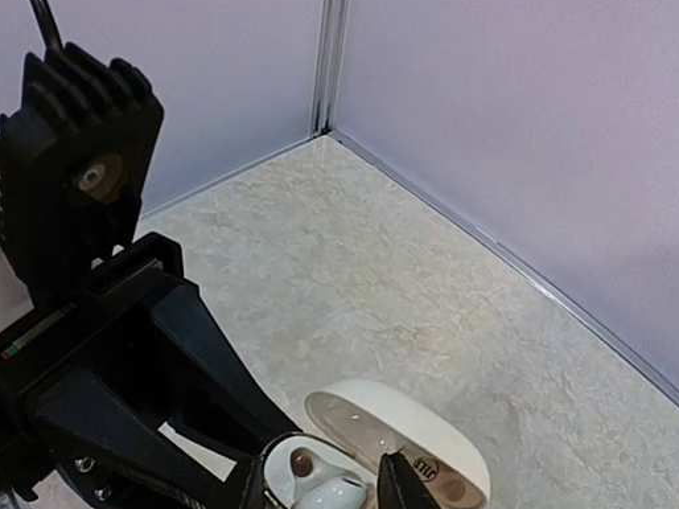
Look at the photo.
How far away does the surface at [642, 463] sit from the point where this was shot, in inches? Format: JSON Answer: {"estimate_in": 18.1}
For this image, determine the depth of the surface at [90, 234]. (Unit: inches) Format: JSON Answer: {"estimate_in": 3.7}
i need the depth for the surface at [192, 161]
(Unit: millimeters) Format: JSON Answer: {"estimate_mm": 701}
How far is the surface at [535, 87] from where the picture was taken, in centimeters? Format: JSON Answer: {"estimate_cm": 53.6}
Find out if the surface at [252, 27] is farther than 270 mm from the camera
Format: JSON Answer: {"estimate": true}
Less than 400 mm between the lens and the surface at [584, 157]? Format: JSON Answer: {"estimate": false}
